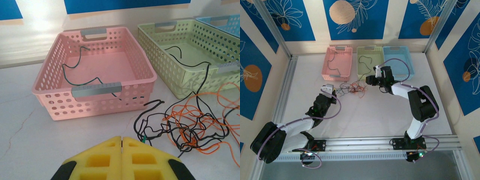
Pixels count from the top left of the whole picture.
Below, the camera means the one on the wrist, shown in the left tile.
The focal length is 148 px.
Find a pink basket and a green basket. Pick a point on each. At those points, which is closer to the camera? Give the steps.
Pink basket: pixel (56, 107), depth: about 25.7 cm
Green basket: pixel (165, 71), depth: about 34.9 cm
Compare the depths: 25.7 < 34.9
Closer to the camera: pink basket
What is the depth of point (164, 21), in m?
0.490
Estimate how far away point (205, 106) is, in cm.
30.5
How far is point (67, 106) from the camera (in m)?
0.262
